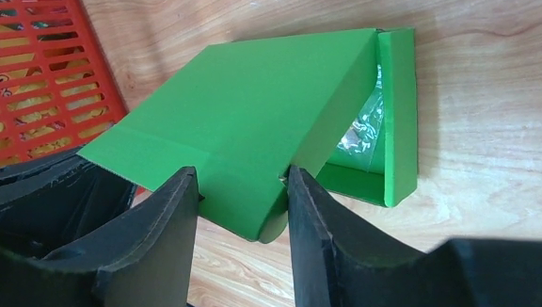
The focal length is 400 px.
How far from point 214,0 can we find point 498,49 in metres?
0.177

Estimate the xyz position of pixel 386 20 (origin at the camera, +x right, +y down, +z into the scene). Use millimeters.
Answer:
(54, -63, 192)

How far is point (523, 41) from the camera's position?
0.158 metres

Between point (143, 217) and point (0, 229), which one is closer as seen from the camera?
point (143, 217)

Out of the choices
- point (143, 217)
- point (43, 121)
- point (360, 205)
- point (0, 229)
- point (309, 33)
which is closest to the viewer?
point (143, 217)

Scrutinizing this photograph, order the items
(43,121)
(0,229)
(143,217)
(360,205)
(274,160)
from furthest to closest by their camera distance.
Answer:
(43,121) > (360,205) > (0,229) > (274,160) > (143,217)

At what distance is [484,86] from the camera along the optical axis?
174 mm

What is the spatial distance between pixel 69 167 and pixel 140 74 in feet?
0.652

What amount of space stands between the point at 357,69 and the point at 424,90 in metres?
0.038

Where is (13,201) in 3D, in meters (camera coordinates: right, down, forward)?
(-0.117, 0.022, 0.175)

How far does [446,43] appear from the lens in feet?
0.582

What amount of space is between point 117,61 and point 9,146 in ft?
0.431

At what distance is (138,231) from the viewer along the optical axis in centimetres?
8.6

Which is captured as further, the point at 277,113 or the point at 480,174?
the point at 480,174

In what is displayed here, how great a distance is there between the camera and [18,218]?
0.596 feet

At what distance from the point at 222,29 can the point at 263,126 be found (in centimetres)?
13.4

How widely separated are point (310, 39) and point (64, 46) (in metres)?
0.295

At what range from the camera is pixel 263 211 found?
0.137m

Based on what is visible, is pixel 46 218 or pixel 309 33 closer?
pixel 46 218

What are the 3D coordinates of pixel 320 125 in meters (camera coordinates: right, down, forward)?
(0.019, -0.011, 0.160)

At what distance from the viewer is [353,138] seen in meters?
0.223

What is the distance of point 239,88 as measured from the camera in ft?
0.637

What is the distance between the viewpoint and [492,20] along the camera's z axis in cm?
16.2
